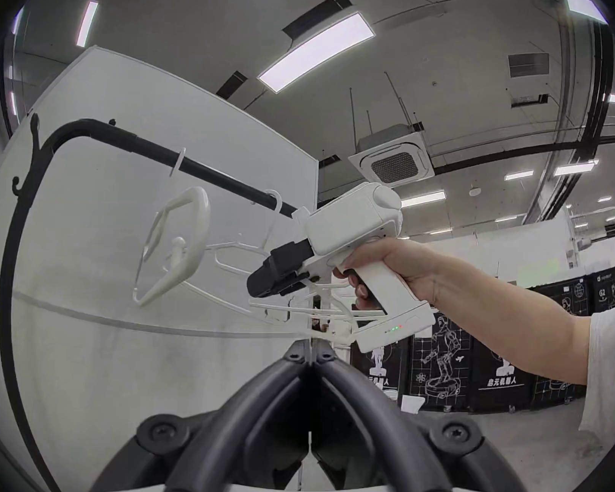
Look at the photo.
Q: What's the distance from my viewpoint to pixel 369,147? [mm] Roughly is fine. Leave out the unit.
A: 2789
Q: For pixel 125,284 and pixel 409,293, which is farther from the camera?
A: pixel 125,284
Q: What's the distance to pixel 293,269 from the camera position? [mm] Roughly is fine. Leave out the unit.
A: 255
